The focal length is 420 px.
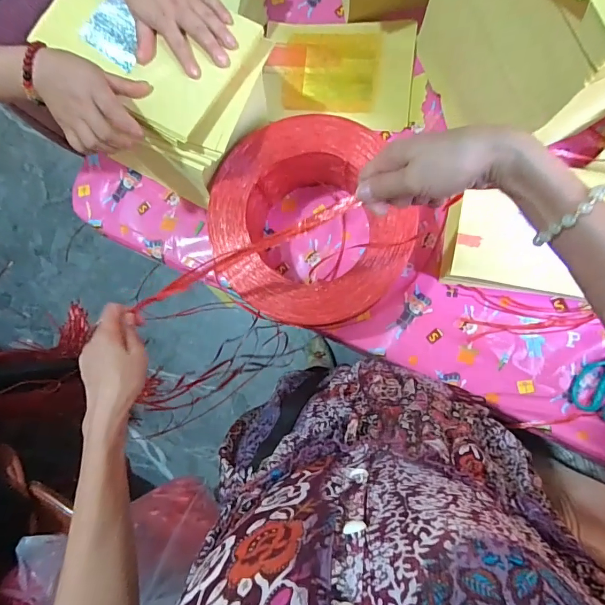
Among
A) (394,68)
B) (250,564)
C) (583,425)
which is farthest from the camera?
(394,68)

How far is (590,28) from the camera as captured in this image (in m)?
0.345

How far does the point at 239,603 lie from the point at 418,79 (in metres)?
0.686

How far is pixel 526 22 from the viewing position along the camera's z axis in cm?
39.6

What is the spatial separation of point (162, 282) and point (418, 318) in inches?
40.96

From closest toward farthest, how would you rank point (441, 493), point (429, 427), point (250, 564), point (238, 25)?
point (250, 564) < point (441, 493) < point (429, 427) < point (238, 25)

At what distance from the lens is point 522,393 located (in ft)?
1.935

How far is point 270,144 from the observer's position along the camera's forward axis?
539 mm

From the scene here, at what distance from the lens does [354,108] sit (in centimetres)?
64.7

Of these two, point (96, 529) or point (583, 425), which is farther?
point (583, 425)

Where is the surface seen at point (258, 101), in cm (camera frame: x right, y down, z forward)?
(-6.1, -28.2, 58.2)

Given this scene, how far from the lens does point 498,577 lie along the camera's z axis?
183 mm

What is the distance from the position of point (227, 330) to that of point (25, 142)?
103.1cm

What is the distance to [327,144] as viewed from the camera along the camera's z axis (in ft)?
1.765

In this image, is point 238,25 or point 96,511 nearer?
point 96,511

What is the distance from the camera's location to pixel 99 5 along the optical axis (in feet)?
1.649

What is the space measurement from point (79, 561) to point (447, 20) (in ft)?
2.340

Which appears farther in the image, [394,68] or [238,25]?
[394,68]

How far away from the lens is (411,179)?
322mm

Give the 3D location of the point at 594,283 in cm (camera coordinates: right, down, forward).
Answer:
(20.6, -1.3, 29.3)

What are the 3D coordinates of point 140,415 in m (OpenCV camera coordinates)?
(-0.558, 0.389, 1.430)

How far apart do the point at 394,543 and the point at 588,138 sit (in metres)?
0.648

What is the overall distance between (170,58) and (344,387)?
43.4cm
